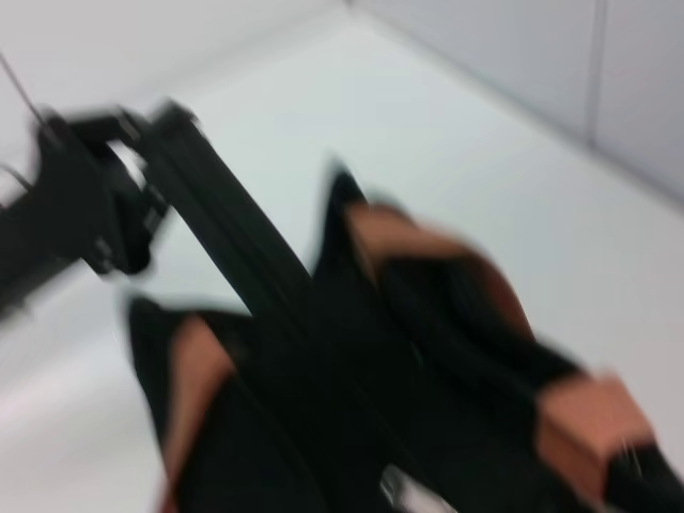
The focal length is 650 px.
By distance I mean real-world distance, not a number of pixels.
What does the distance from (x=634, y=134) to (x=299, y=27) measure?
45.3 cm

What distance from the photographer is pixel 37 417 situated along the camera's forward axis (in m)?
0.481

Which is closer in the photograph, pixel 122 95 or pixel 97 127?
pixel 97 127

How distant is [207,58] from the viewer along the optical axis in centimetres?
78.9

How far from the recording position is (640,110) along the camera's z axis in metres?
0.522

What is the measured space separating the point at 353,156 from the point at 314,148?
0.044 metres

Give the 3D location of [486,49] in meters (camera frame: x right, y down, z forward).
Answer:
(0.138, -0.209, 0.654)

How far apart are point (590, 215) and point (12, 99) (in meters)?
0.597

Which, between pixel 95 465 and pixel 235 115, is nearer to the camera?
pixel 95 465

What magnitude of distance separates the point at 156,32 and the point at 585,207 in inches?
20.03

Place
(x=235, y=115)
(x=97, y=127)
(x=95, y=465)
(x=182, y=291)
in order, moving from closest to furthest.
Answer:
1. (x=97, y=127)
2. (x=95, y=465)
3. (x=182, y=291)
4. (x=235, y=115)

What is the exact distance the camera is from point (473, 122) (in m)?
0.631

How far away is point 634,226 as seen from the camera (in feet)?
1.660

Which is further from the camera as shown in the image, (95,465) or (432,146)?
(432,146)

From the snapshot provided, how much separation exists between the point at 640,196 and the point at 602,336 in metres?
0.148

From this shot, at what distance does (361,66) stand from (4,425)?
1.638 feet

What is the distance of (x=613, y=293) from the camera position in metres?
0.466

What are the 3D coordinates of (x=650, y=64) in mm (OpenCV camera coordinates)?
(228, -147, 495)

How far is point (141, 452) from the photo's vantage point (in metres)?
0.446

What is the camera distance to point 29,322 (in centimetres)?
54.7

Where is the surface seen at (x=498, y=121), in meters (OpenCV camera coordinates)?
(0.144, -0.132, 0.625)

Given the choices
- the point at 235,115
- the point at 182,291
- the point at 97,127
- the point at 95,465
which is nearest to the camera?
the point at 97,127

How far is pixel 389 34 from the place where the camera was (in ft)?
2.542
